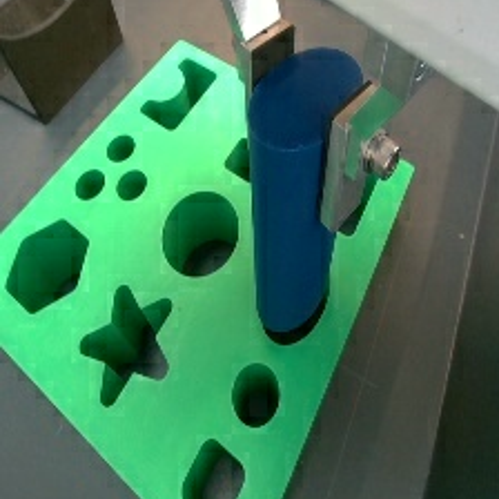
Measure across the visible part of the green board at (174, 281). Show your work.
Actual size ≈ 23.0 cm
Edges: (32, 202), (333, 370)
Size in pixels = √((333 − 32)² + (370 − 202)²) = 345 px
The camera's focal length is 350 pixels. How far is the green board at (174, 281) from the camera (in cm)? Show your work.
Depth = focal length × actual size / size in pixels = 350 × 23.0 / 345 = 23.3 cm
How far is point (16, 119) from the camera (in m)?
0.358
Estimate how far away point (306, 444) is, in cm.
23.0
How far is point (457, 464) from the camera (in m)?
0.204
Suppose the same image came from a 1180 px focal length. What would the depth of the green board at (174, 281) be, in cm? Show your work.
Depth = focal length × actual size / size in pixels = 1180 × 23.0 / 345 = 78.7 cm
